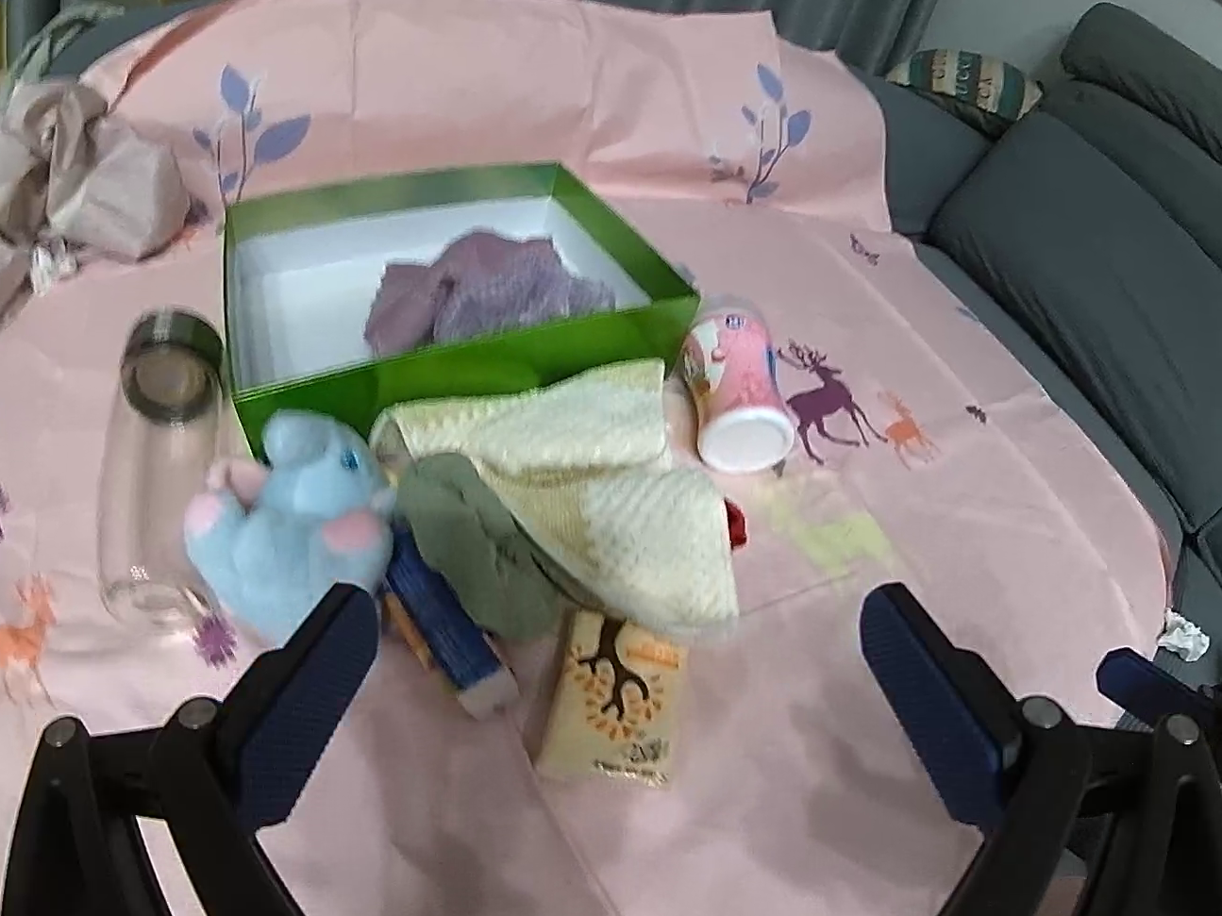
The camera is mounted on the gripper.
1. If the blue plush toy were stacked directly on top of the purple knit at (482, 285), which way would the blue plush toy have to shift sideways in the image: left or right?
right
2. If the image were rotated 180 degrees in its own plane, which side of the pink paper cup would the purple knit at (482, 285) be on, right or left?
right
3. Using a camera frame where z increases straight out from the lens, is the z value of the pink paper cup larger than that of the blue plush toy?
yes
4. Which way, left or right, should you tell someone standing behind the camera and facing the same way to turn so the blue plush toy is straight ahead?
left
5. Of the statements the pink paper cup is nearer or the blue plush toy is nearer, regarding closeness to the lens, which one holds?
the blue plush toy is nearer
